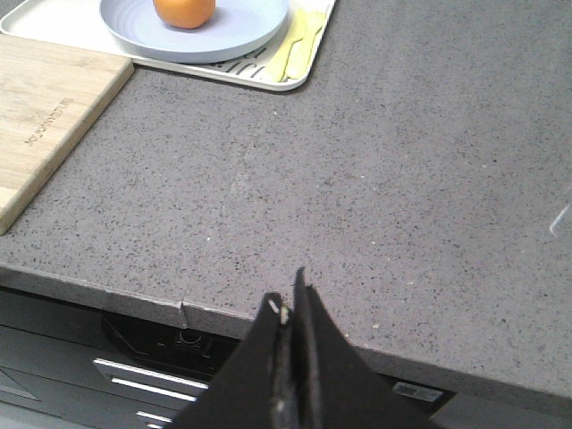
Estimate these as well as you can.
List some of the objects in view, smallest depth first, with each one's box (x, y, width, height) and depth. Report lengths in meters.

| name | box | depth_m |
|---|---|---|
| wooden cutting board | [0, 34, 133, 200] | 0.449 |
| yellow plastic utensil | [265, 9, 42, 73] | 0.495 |
| yellow plastic utensil | [286, 12, 40, 67] | 0.505 |
| white tray | [0, 0, 336, 91] | 0.551 |
| light blue plate | [100, 0, 189, 63] | 0.558 |

